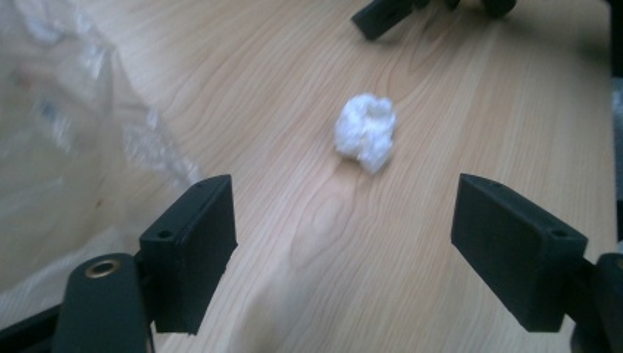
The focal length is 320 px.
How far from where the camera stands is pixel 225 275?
136 millimetres

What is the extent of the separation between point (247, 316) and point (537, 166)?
178mm

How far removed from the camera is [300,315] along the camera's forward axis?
5.07 inches

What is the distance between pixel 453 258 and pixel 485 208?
0.232ft

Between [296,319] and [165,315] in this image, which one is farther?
[296,319]

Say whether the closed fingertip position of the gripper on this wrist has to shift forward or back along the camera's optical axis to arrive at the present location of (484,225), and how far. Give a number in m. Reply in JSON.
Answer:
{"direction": "back", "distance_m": 0.026}

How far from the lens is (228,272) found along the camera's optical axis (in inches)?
5.40

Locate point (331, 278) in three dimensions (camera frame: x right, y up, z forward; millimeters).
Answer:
(9, -45, 138)

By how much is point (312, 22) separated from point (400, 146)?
0.141 meters

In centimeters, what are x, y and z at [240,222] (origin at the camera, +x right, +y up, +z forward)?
(-3.3, -2.2, 15.1)

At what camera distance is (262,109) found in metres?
0.196

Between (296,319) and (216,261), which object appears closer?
(216,261)

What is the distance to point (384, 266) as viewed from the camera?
143 mm

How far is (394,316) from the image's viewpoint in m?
0.130

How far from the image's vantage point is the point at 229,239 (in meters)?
0.094

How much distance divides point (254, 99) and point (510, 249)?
16.5 centimetres

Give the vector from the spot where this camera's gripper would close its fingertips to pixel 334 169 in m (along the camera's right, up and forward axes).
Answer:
(0.002, 0.010, 0.060)

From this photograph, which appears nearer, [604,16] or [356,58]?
[356,58]

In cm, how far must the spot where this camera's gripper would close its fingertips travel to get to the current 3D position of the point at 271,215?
5.3

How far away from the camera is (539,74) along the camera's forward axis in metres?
0.237

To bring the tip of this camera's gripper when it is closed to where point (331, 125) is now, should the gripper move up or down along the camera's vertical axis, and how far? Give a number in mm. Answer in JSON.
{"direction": "up", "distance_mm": 37}

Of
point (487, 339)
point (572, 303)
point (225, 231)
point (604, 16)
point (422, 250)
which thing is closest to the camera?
point (572, 303)

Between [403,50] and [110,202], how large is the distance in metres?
0.220

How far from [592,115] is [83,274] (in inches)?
11.26

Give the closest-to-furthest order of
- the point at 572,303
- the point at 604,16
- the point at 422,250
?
the point at 572,303, the point at 422,250, the point at 604,16

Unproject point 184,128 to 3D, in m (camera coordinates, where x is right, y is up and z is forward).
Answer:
(-0.073, 0.027, 0.184)

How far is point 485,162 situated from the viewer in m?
0.182
